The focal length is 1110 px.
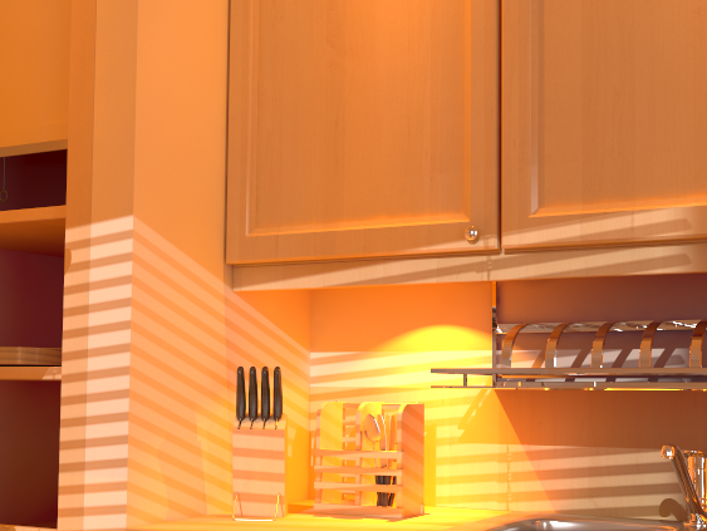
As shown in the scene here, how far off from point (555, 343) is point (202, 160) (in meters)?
0.79

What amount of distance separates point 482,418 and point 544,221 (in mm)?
548

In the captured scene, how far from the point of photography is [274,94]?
2.25m

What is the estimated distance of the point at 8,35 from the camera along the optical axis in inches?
92.2

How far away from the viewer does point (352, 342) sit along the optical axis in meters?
2.48

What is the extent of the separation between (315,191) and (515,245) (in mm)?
440

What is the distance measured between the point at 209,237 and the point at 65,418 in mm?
444

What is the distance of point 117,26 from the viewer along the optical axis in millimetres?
2102

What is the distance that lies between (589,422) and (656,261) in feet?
1.51

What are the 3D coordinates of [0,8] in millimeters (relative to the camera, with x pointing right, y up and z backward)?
(-724, 528, -2361)

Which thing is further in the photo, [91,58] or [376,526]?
[91,58]

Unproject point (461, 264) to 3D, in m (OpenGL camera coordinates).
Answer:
(0.20, 0.00, -2.03)

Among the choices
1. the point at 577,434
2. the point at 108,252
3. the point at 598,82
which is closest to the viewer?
the point at 598,82

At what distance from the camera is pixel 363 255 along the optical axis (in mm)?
2104

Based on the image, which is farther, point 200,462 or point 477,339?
point 477,339

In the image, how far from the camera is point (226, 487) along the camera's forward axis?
2.23 meters

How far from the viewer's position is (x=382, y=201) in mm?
2101

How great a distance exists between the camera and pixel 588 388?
188 centimetres

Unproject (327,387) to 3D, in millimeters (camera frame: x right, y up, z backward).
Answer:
(-59, -274, -2494)

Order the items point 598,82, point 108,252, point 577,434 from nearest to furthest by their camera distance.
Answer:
point 598,82 → point 108,252 → point 577,434

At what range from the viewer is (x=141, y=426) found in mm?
2026

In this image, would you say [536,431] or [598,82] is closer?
[598,82]

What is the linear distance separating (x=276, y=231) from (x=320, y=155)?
0.17m
